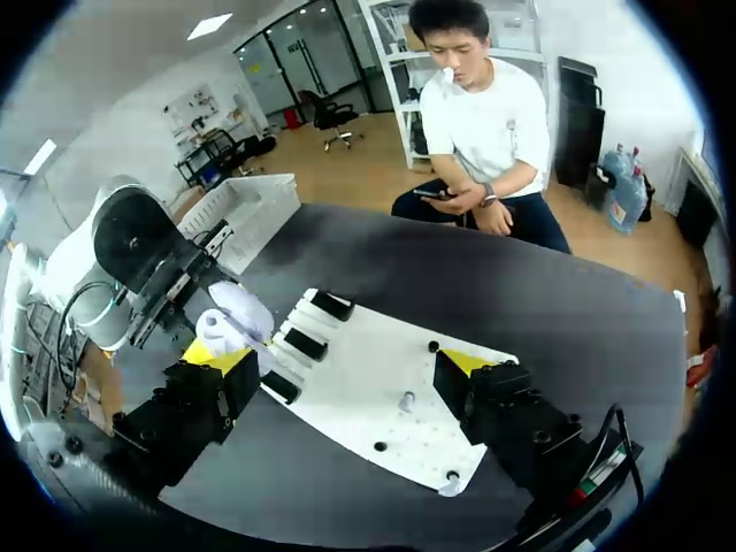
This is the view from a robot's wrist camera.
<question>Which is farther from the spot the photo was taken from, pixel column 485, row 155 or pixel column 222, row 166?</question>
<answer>Pixel column 222, row 166</answer>
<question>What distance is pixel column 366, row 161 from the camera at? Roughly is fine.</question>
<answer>2.3 m</answer>
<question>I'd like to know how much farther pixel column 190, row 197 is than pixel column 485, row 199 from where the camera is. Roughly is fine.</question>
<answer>2.3 m</answer>
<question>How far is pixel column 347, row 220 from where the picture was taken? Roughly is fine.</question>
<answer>0.5 m</answer>
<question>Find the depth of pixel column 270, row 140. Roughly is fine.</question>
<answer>3.7 m</answer>
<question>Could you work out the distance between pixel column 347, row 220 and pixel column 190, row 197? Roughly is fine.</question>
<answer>3.5 m</answer>
